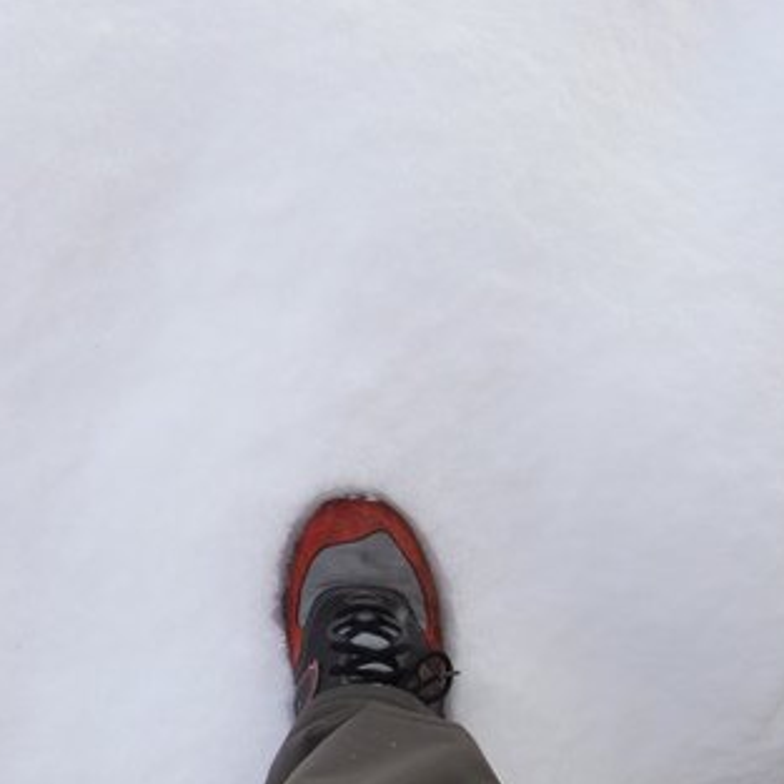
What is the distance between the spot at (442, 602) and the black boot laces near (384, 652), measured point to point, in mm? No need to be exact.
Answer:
Around 56mm
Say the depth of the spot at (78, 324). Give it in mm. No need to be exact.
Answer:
Around 868mm
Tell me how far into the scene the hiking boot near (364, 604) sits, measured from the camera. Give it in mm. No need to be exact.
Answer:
Around 882mm
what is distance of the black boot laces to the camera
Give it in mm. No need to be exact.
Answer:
Around 874mm
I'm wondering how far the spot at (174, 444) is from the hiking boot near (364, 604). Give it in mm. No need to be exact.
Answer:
Around 171mm
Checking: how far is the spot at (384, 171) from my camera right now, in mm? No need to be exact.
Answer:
Around 857mm
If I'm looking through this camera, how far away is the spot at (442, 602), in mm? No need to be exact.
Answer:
Around 891mm
